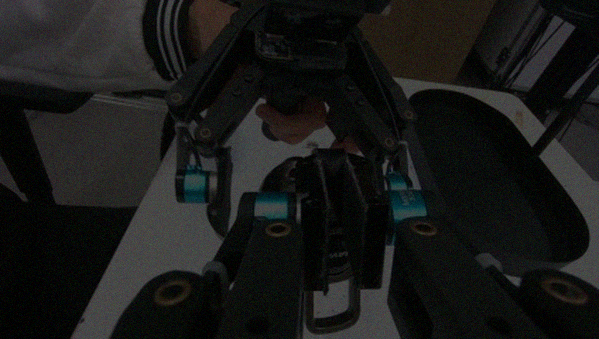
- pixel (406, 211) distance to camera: 8.3 centimeters.
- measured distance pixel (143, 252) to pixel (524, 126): 60.4 centimeters.
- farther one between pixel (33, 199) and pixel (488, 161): Pixel (33, 199).
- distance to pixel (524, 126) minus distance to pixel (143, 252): 26.4 centimeters.
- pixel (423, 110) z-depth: 48.1 centimeters.
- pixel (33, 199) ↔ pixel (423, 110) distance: 65.6 centimeters.
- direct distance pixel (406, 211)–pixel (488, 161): 39.8 centimeters.
